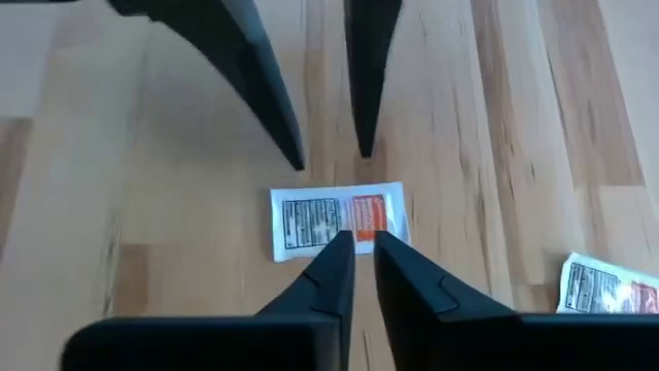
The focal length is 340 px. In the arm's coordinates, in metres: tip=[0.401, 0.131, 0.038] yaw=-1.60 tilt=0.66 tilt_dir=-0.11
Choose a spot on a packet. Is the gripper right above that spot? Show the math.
Packet: pixel (362, 209)
Where the gripper would land: (352, 256)
Error right in the image ≈ 0.005 m
Error up in the image ≈ 0.022 m
Image right, in the arm's axes = (cos(yaw), sin(yaw)) = (cos(-1.60), sin(-1.60)) = (-0.029, -1.000)
Image up, in the arm's axes = (-sin(yaw), cos(yaw)) = (1.000, -0.029)
Move = error right · image right + error up · image up = 0.005 · (-0.029, -1.000) + 0.022 · (1.000, -0.029) = (0.022, -0.006) m
Target = tip + move = (0.401, 0.131) + (0.022, -0.006) = (0.423, 0.125) m
Distance to move = √(0.022² + (-0.006)²) = 0.023 m
Lined up (within 0.02 m)? 0.023 ≥ 0.02, so no
